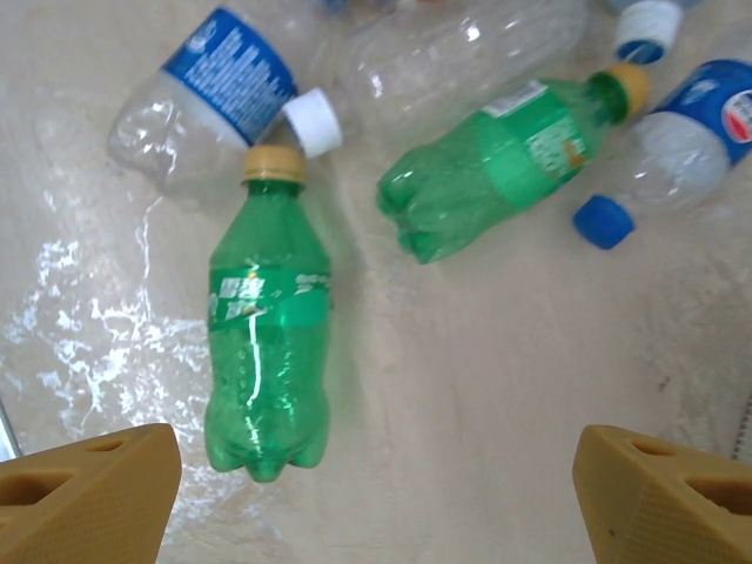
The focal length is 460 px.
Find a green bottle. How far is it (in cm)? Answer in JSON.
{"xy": [268, 341], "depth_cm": 21.1}
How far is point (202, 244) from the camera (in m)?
0.263
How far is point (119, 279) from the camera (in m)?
0.258
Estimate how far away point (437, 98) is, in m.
0.232
